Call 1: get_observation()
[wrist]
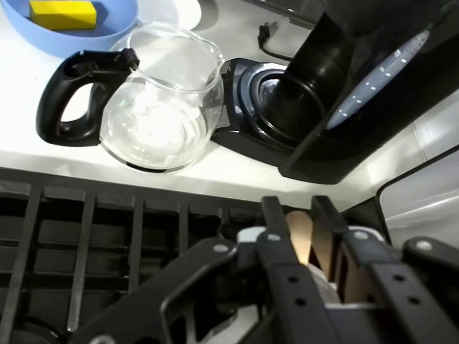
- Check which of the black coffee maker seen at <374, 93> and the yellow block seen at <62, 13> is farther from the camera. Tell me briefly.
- The yellow block is the more distant one.
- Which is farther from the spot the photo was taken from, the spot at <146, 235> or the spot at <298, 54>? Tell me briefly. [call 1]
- Farther: the spot at <298, 54>
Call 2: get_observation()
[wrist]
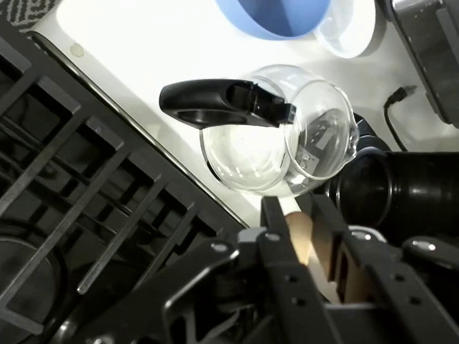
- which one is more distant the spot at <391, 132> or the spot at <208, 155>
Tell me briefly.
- It's the spot at <391, 132>.
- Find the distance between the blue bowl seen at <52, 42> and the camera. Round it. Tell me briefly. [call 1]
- Somewhere near 47 centimetres.
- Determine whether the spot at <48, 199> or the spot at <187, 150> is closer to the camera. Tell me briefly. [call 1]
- That would be the spot at <48, 199>.
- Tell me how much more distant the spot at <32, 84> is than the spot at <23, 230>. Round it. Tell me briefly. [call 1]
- The spot at <32, 84> is farther by 12 centimetres.
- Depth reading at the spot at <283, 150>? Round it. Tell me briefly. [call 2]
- The spot at <283, 150> sits about 36 centimetres away.
